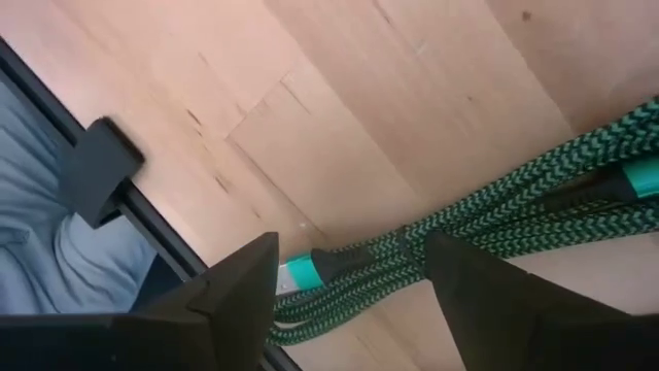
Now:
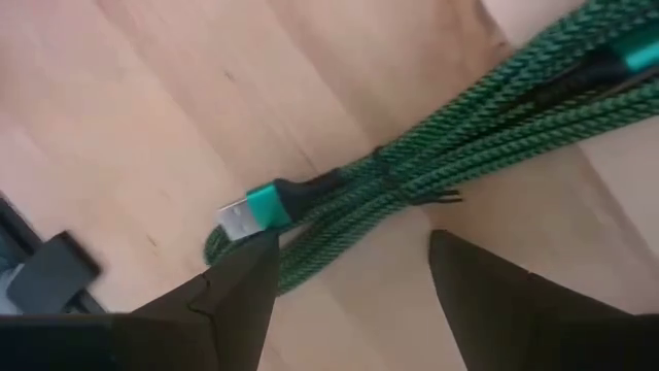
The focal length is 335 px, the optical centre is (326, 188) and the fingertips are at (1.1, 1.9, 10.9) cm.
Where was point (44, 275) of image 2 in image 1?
[89, 165]
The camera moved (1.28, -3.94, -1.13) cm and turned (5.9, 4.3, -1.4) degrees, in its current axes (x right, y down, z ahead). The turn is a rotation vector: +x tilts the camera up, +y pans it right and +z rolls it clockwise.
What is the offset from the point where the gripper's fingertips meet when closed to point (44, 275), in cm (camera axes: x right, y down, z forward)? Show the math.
Same point in image 1: (89, 165)
Lens distortion: small
Without the rotation = (89, 165) rotated by (-5.9, -4.3, 1.4) degrees = (50, 193)
Parallax in y = 193 - 275 = -82 px
Pixels from centre = 193 - 188 = 5 px
Depth = (focal length * move down - pixels from centre * move ahead) / parallax = (335 * (-3.94) - 5 * (-1.13)) / (-82) = (-1319.9 - (-5.65)) / (-82) = -1314.25 / (-82) = 16.0 cm
Right of the camera = (x - centre x) * depth / focal length = (44 - 326) * 16.0 / 335 = -13.5 cm
Down from the camera = (y - centre y) * depth / focal length = (275 - 188) * 16.0 / 335 = 4.2 cm
Offset = (right, down, depth) - fingertips = (-13.5, 4.2, 16.0) - (1.1, 1.9, 10.9) = (-14.6, 2.3, 5.1) cm
Would closing now pinch that exact spot? no
